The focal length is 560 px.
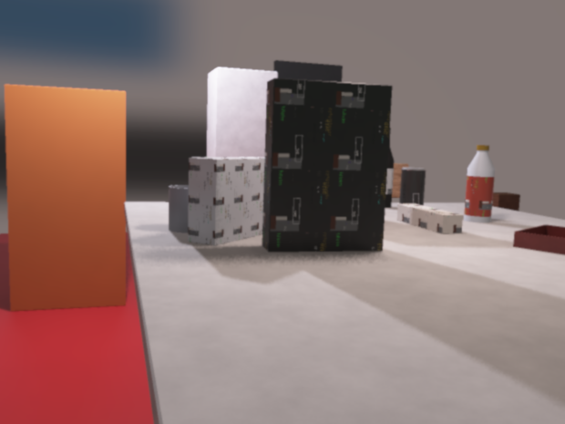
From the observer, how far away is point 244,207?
1.024 metres

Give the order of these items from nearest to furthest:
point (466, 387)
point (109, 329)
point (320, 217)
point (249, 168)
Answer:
point (466, 387), point (320, 217), point (249, 168), point (109, 329)

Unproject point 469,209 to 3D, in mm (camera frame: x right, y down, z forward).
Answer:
(465, -7, 1382)

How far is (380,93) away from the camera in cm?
92.3

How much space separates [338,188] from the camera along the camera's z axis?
92.8 cm

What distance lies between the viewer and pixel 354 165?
92.9cm

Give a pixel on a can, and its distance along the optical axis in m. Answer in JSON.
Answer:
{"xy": [412, 186], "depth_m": 1.517}

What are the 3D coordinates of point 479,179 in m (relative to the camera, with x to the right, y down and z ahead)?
(0.483, -0.080, 1.360)

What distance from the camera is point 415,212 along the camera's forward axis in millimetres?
1278

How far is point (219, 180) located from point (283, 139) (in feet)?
0.446

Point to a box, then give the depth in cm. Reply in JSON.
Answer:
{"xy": [325, 165], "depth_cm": 91.8}

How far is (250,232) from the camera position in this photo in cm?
104.8

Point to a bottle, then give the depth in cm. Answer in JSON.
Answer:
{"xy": [479, 187], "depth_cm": 136.2}

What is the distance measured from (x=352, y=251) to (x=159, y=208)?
0.658m

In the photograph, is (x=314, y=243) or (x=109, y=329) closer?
(x=314, y=243)

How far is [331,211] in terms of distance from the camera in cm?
93.1

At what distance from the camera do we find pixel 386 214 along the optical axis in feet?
4.816

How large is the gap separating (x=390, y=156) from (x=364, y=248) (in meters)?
0.721

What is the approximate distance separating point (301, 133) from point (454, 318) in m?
0.420

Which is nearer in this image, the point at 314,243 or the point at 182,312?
the point at 182,312
